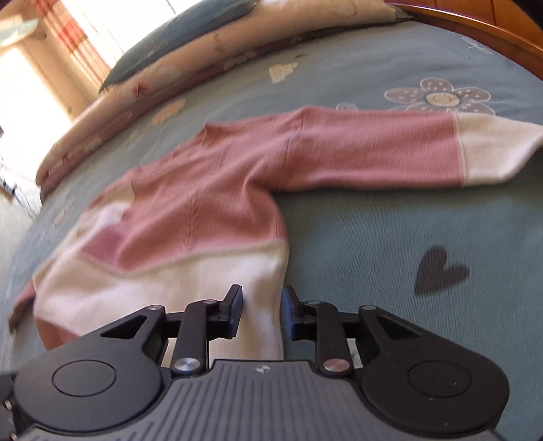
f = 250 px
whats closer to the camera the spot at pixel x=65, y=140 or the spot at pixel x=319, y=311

the spot at pixel x=319, y=311

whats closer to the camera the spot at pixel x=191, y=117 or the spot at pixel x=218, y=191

the spot at pixel x=218, y=191

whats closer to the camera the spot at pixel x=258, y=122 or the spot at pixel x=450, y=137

the spot at pixel x=450, y=137

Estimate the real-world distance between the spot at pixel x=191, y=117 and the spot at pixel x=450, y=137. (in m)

roughly 0.521 m

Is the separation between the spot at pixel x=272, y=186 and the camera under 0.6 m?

yes

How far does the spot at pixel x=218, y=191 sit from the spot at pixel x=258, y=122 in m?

roughly 0.150 m

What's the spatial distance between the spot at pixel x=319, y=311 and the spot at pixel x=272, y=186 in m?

roughly 0.158 m

